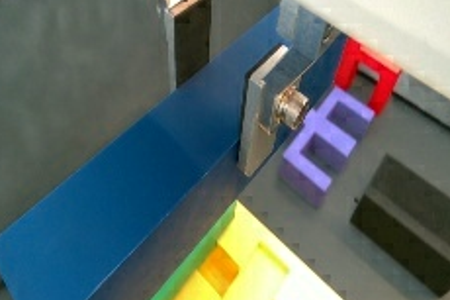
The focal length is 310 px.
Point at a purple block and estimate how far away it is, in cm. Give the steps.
Pixel: (323, 142)
Edge pixels: (295, 190), (351, 98)
Apparent size = sqrt((351 - 295)^2 + (190 - 98)^2) = 108 px
True size: about 15.5 cm
Depth = focal length * true size / apparent size = 310 * 15.5 / 108 = 44.5 cm
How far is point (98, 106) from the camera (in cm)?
41.7
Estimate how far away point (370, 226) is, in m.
0.385
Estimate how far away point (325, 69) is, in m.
0.196
